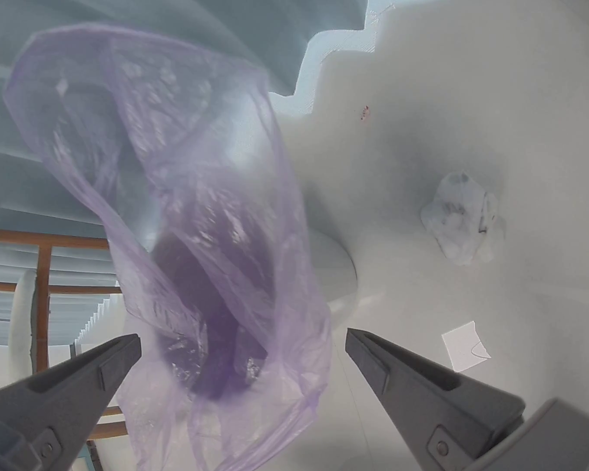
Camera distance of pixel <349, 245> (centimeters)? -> 37.9 centimeters
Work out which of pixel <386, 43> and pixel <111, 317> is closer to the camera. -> pixel <386, 43>
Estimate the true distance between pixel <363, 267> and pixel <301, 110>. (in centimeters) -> 35.0 centimeters
